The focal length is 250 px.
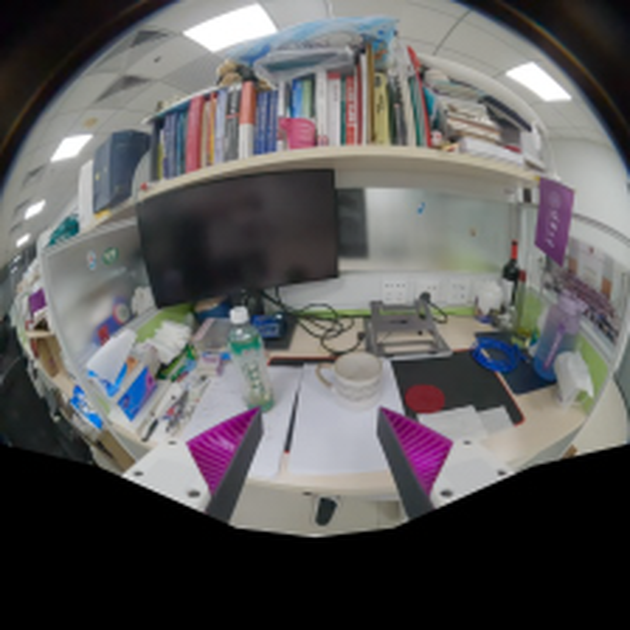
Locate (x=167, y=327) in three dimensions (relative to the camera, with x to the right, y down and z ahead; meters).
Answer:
(-0.425, 0.039, 0.613)

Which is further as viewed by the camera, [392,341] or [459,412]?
[392,341]

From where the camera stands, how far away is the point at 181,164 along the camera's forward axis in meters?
0.497

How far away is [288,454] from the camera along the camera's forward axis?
372 mm

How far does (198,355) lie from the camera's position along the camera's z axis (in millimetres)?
632

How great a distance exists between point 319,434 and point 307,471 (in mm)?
78

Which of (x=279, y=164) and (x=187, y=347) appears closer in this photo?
(x=279, y=164)

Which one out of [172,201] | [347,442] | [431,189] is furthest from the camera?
[431,189]

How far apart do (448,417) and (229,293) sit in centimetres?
62.4

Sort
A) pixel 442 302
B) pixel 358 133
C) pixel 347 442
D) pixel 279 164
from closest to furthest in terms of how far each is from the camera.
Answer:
pixel 347 442 < pixel 358 133 < pixel 279 164 < pixel 442 302

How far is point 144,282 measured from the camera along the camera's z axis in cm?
59.0

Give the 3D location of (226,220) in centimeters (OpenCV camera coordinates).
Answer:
(-23.2, -24.2, 57.7)

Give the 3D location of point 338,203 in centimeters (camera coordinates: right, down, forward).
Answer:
(6.9, -32.9, 68.4)

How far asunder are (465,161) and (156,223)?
763 mm

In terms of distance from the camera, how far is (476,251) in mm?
675

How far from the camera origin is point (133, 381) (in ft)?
1.373

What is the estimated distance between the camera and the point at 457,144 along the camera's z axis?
0.354m

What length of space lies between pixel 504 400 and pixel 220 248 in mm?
785

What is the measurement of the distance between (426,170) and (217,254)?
0.614m

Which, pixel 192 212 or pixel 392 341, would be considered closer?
pixel 192 212

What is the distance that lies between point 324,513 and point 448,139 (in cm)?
128.6

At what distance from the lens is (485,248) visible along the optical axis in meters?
0.665

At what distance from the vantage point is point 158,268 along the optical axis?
22.89 inches
